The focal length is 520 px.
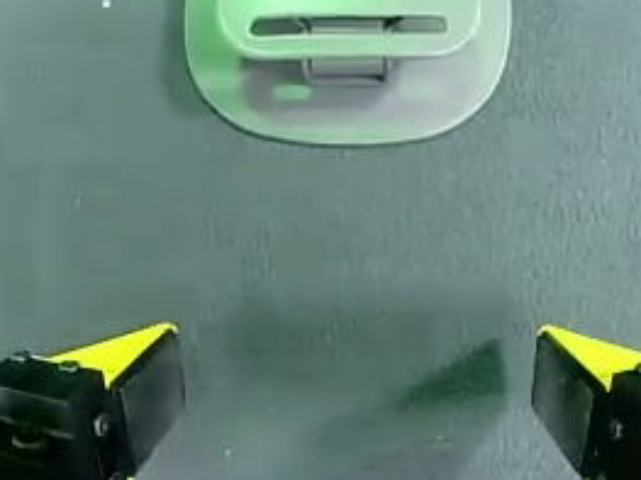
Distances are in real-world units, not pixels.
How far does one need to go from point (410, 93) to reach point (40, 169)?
10.1cm

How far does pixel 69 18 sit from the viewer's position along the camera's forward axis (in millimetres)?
124

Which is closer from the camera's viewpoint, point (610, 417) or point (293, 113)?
point (610, 417)

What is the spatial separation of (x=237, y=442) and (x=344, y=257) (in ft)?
0.18

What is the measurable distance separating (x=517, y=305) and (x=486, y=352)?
1.4cm

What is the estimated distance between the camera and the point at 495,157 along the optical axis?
117mm

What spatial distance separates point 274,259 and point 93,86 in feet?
0.22

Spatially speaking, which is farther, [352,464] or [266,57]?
[352,464]

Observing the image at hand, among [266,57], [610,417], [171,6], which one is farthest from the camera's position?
[171,6]

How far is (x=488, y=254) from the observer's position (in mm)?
118

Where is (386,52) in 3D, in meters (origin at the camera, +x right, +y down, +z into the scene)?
(0.013, -0.038, 0.099)

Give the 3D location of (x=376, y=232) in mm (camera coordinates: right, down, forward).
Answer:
(13, -2, 120)

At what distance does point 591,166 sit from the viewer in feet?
0.38

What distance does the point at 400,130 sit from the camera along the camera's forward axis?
0.12 m

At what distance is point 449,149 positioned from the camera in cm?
11.8

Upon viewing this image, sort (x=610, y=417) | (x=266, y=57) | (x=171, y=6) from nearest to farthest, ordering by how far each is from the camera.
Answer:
(x=610, y=417)
(x=266, y=57)
(x=171, y=6)

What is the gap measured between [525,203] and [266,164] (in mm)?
63

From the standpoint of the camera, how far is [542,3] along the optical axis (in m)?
0.11

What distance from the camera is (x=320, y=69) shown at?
0.11 metres

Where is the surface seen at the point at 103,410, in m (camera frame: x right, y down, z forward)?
(-0.037, 0.030, 0.079)

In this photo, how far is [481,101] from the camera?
0.379 feet

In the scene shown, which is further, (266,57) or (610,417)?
(266,57)

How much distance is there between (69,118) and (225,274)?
0.197 ft
